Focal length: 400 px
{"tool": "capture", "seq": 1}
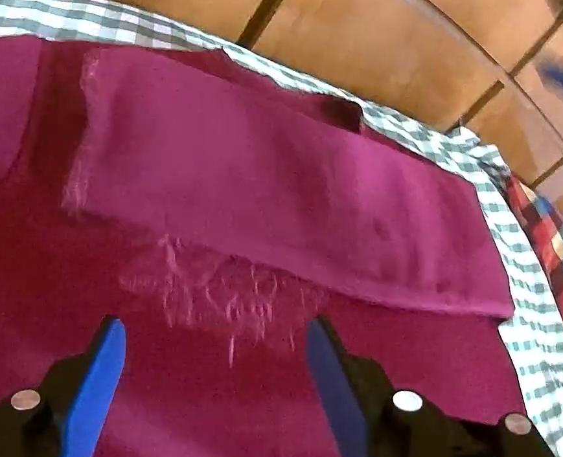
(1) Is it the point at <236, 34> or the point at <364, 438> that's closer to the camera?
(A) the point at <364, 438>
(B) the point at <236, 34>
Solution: (A) the point at <364, 438>
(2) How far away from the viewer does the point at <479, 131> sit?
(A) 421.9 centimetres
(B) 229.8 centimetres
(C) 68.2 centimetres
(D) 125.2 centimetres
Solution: (C) 68.2 centimetres
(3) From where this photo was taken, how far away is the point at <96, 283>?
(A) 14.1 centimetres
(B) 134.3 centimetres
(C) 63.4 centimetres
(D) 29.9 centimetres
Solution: (A) 14.1 centimetres
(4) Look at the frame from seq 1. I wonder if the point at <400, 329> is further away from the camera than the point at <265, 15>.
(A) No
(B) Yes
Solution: (A) No
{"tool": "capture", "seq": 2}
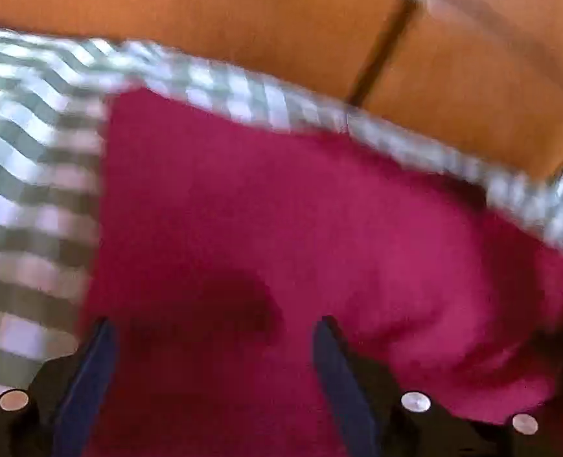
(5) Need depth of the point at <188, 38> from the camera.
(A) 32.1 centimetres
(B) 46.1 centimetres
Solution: (A) 32.1 centimetres
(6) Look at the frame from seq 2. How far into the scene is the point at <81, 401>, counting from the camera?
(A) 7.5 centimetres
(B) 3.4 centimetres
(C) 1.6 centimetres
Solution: (A) 7.5 centimetres
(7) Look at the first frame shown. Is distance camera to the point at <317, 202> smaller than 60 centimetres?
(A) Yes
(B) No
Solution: (A) Yes
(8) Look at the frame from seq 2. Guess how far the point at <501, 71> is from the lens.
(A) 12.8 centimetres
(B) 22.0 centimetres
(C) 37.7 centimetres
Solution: (C) 37.7 centimetres
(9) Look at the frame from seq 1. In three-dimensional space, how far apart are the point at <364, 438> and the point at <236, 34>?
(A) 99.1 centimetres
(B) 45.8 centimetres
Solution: (B) 45.8 centimetres
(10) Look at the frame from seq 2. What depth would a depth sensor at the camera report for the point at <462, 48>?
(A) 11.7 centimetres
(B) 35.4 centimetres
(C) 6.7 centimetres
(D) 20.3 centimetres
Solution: (B) 35.4 centimetres
